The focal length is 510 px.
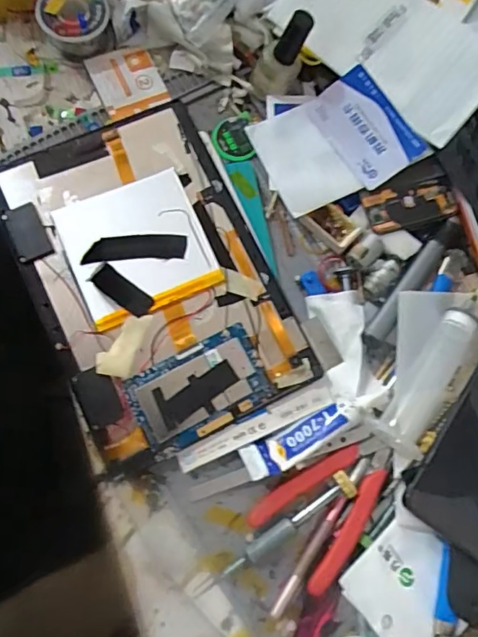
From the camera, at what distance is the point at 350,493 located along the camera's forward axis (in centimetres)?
33.9

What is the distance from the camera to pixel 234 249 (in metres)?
0.372

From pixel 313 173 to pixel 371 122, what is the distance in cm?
5.9

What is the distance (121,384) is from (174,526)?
0.102m

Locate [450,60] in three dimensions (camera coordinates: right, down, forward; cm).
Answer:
(16.3, -19.8, 38.5)

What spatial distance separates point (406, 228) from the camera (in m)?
0.384

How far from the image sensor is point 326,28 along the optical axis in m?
0.384

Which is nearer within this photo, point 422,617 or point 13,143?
point 422,617

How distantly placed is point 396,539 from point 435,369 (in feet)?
0.380

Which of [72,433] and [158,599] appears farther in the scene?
[72,433]

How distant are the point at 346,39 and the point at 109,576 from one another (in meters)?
0.963

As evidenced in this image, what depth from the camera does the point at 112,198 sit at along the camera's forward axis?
1.234 feet

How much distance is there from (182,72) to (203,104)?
3.3cm

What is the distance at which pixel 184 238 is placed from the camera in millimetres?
369

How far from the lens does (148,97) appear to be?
1.323 ft

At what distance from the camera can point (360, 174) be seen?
0.390m

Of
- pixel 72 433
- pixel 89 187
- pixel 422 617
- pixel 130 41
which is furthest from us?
pixel 72 433

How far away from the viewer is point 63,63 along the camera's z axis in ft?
1.352

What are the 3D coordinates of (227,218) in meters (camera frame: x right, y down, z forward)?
(-0.009, -0.074, 0.377)

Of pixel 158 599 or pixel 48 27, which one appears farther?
pixel 48 27

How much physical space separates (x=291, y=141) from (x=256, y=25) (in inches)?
4.01

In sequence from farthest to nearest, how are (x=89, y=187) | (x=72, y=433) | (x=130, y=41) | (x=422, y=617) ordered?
(x=72, y=433) → (x=130, y=41) → (x=89, y=187) → (x=422, y=617)

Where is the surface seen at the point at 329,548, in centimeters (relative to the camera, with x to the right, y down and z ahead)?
(6.0, 15.2, 34.0)
